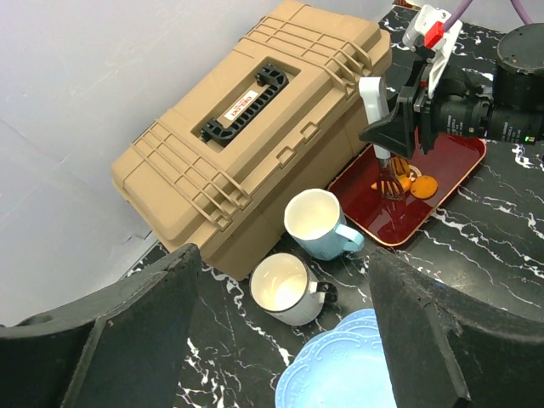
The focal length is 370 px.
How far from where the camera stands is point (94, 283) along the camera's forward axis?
0.745 meters

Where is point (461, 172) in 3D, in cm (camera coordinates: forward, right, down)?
(57.9, 30.8, -5.2)

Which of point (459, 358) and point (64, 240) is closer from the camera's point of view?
point (459, 358)

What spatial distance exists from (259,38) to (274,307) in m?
0.421

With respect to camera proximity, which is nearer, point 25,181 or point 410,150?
point 410,150

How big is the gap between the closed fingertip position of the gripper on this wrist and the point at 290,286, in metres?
0.370

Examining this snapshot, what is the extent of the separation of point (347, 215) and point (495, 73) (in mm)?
329

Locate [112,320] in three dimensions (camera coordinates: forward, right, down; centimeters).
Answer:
(7.8, -3.3, 2.4)

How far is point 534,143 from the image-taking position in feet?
1.202

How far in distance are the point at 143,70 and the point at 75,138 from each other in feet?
0.505

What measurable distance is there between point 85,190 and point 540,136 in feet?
2.182

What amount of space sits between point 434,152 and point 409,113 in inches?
10.15

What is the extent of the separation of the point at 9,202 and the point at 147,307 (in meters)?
0.614

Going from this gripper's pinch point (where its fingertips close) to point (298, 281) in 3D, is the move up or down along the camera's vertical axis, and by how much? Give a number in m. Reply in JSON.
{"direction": "down", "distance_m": 0.087}

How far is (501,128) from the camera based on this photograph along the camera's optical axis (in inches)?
14.63

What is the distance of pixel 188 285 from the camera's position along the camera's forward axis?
13.3 centimetres

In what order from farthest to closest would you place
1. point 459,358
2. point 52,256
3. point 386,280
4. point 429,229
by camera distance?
point 52,256 > point 429,229 > point 386,280 > point 459,358

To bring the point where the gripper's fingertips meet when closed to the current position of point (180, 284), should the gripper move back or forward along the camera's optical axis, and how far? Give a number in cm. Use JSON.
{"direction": "back", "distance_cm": 2.4}

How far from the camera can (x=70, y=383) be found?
6.4 cm

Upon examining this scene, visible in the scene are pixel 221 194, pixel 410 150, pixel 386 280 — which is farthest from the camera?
pixel 221 194

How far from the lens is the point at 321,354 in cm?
32.2

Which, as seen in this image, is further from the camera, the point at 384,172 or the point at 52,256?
the point at 52,256

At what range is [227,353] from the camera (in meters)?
0.585

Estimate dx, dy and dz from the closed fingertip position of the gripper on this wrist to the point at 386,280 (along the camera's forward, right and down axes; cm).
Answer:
(-2.9, 3.3, 0.6)

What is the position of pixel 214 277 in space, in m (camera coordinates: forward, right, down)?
(0.666, -0.102, 0.132)

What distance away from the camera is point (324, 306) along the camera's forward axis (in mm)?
563

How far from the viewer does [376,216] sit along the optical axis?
1.959ft
